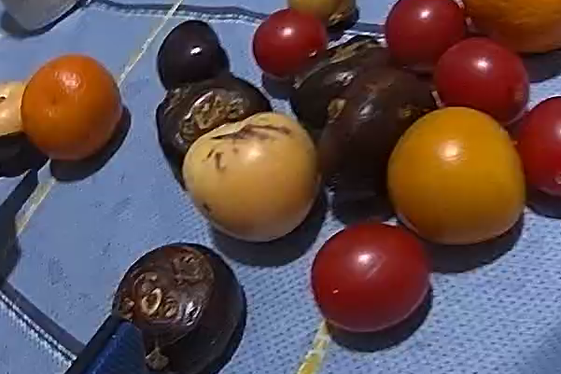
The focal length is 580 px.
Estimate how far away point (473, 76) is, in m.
0.173
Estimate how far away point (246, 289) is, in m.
0.178
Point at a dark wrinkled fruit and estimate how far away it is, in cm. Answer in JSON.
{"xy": [179, 295], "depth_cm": 15.6}
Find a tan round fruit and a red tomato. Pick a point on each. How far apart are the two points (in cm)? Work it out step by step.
Tan round fruit: pixel (252, 173), depth ≈ 15.9 cm
Red tomato: pixel (371, 274), depth ≈ 14.2 cm
Offset across the image ≈ 4.1 cm
Depth offset = 15.9 - 14.2 = 1.7 cm
Total distance = √(offset across the image² + depth offset²) = √(4.1² + 1.7²) = 4.4 cm
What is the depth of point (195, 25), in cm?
22.9
